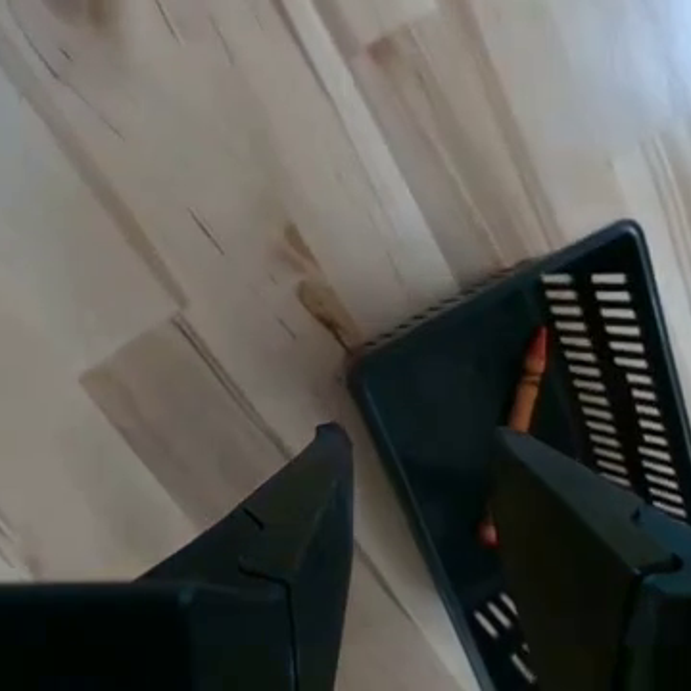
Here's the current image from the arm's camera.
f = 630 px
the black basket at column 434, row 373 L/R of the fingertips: right
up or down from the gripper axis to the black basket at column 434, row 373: down
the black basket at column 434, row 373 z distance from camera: 0.25 meters
